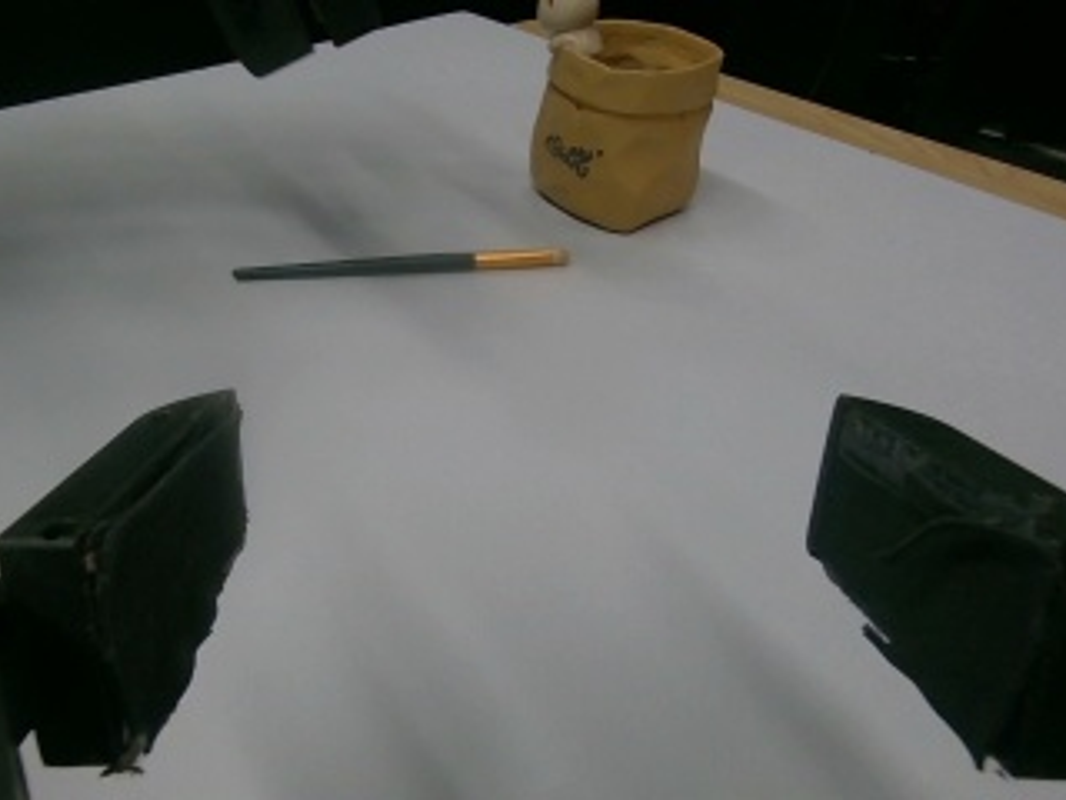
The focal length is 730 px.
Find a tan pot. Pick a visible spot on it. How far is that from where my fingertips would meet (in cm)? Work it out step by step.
Where the fingertips would meet: at (512, 455), depth ≈ 11.2 cm
Tan pot: at (624, 118), depth ≈ 31.8 cm
Ahead = object depth − fingertip depth = 31.8 − 11.2 = 20.6 cm
Right of the fingertips ≈ 6.7 cm
Down from the fingertips ≈ -13.3 cm
Distance = √(ahead² + right² + down²) = √(20.6² + 6.7² + (-13.3)²) = 25.4 cm
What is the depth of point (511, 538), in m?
0.222
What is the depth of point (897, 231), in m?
0.348
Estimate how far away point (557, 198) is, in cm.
36.5
